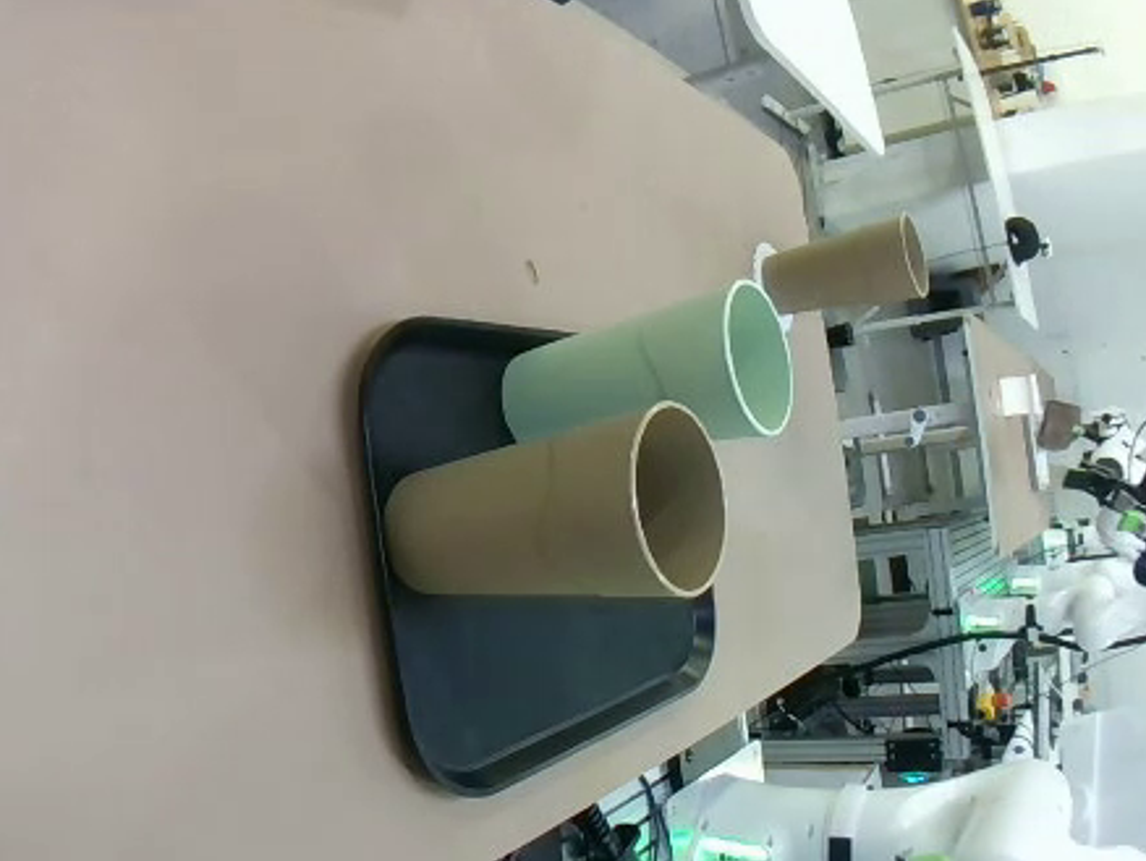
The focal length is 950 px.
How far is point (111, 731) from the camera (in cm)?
34.0
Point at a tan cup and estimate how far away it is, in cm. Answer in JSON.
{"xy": [605, 506], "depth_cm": 38.7}
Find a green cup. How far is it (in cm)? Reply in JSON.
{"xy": [710, 354], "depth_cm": 47.7}
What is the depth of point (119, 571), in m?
0.35
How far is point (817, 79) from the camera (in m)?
1.28
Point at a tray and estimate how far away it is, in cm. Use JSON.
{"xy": [506, 681], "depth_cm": 54.8}
